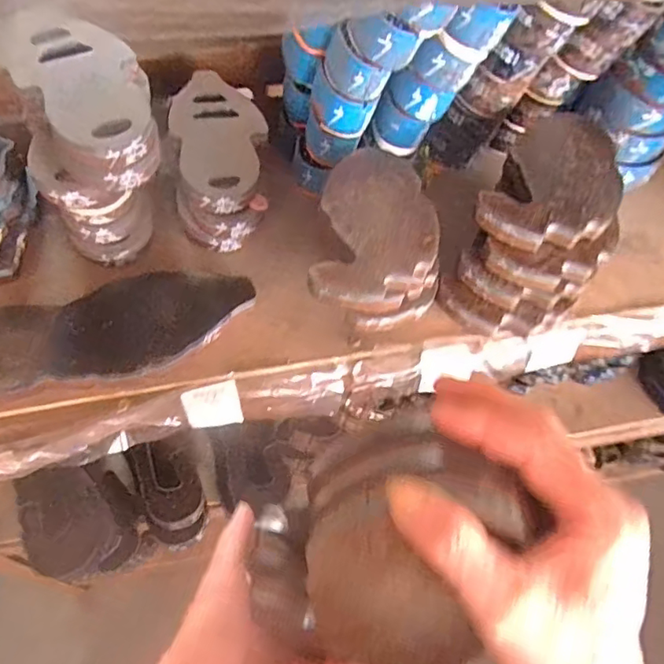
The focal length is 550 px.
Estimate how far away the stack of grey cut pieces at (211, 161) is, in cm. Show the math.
Edge pixels: (210, 70), (229, 253)
Physical span ≈ 19.1 cm
Apparent span = sqrt((229 - 210)^2 + (253 - 70)^2) = 184 px
Distance from the camera = focal length * physical span / apparent span = 550 * 19.1 / 184 = 57.1 cm
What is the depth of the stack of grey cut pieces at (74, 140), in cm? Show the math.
Edge pixels: (68, 20), (115, 264)
Physical span ≈ 24.4 cm
Apparent span = sqrt((115 - 68)^2 + (264 - 20)^2) = 248 px
Distance from the camera = focal length * physical span / apparent span = 550 * 24.4 / 248 = 54.1 cm
